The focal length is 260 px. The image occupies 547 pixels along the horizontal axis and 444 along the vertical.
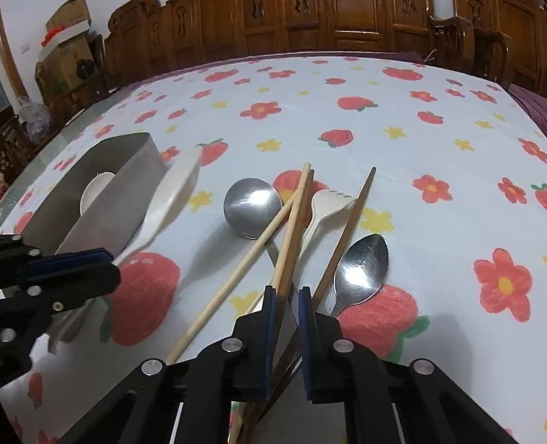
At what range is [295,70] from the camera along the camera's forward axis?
1.461 ft

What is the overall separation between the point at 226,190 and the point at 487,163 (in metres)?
0.267

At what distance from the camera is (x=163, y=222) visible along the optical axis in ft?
0.422

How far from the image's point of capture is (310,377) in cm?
6.8

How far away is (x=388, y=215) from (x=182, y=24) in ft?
5.290

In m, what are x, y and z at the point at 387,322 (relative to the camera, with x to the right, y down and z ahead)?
(0.064, 0.056, 0.127)

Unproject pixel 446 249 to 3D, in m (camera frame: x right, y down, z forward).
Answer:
(0.118, 0.018, 0.149)

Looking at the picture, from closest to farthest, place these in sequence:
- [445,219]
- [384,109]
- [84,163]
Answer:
1. [445,219]
2. [84,163]
3. [384,109]

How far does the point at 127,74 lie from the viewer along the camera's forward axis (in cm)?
143.3

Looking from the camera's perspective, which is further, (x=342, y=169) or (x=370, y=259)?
(x=342, y=169)

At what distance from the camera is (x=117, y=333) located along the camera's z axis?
0.151m

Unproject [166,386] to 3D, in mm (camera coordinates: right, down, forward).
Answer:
(-33, 49, 62)

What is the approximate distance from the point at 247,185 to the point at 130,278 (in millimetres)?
120

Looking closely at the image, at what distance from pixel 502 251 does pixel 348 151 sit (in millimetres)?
166

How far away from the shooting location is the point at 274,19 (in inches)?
38.34

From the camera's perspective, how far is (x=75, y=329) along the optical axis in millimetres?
151

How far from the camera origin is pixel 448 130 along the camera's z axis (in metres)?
0.242

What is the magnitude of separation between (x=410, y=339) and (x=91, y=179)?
35.8 centimetres

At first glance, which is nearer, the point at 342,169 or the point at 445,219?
the point at 445,219

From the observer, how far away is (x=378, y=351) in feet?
0.388

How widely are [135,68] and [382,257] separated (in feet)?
6.416

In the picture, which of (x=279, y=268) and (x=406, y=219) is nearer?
(x=279, y=268)

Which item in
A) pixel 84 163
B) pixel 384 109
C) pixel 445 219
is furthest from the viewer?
pixel 384 109
